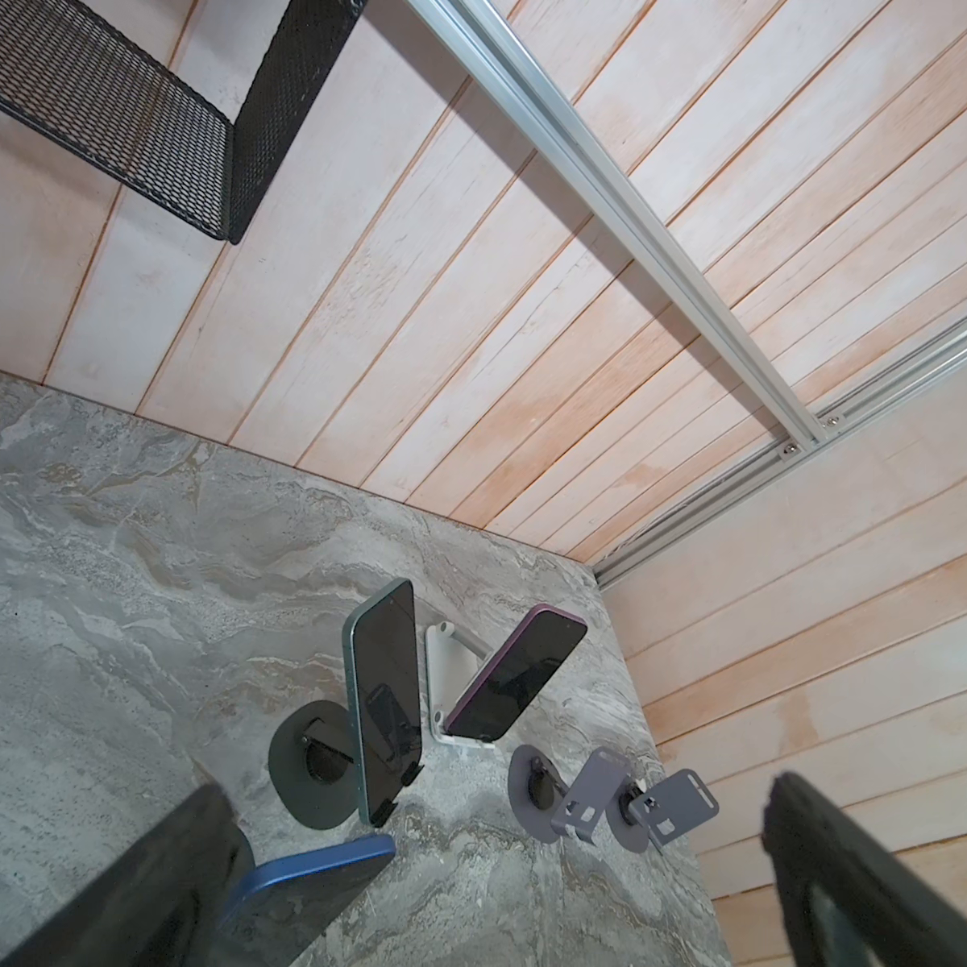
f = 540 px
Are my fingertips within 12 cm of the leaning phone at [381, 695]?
No

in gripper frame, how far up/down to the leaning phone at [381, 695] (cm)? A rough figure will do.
18 down

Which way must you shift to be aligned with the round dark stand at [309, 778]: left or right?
left

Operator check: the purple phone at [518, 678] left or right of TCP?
right

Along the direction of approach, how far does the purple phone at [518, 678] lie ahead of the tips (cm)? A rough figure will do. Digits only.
31

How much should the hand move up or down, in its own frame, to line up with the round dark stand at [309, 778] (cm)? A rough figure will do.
26 down

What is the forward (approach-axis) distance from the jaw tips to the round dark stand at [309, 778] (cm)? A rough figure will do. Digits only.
21

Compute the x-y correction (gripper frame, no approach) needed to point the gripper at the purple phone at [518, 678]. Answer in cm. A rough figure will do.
2 right, 27 down

